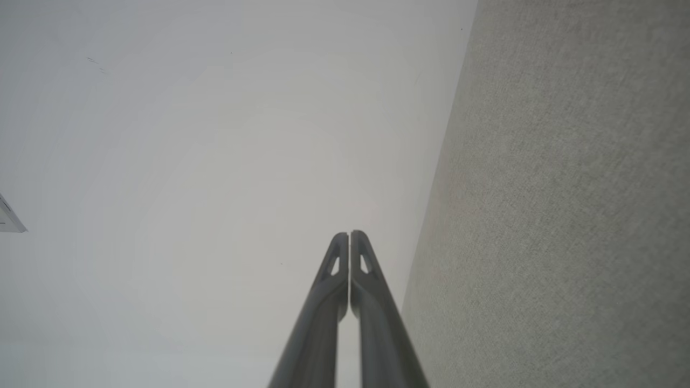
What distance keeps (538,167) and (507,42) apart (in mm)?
123

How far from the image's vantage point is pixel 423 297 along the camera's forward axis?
16.46 inches

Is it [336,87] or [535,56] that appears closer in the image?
[535,56]

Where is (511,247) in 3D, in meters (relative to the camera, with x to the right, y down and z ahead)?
(0.130, 0.041, 0.205)

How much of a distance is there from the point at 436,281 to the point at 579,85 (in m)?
0.280

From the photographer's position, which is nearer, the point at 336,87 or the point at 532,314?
the point at 532,314

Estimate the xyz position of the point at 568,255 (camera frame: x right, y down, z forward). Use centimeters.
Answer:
(13.3, 3.6, 15.3)

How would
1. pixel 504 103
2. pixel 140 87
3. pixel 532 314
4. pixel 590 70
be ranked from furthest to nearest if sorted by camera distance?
pixel 140 87 → pixel 504 103 → pixel 532 314 → pixel 590 70

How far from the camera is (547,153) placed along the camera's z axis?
6.80 inches

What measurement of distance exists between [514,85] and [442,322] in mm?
276

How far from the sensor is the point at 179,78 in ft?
1.462

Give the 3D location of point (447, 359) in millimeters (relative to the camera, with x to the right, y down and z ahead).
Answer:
(123, 198, 314)

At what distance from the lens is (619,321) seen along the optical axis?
0.406ft

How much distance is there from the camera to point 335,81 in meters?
0.469

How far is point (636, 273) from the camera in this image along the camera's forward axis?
117 mm

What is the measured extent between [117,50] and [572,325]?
25.59 inches

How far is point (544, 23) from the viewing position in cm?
18.0

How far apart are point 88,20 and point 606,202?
0.665m

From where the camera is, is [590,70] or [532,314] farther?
[532,314]

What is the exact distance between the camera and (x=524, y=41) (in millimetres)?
202

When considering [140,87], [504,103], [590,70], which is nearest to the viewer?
[590,70]

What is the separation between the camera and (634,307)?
0.117 meters
